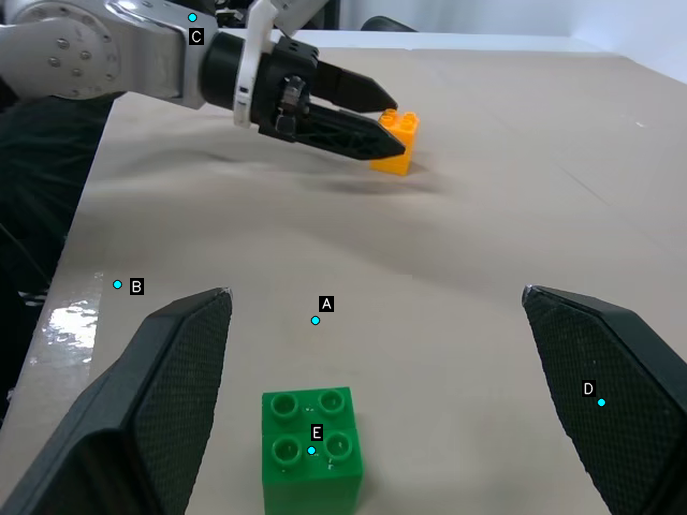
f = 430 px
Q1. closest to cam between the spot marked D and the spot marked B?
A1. The spot marked D

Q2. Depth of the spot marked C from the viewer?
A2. Approximately 26.5 cm

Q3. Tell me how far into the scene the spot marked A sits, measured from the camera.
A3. Approximately 21.8 cm

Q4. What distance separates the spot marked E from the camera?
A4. Approximately 13.8 cm

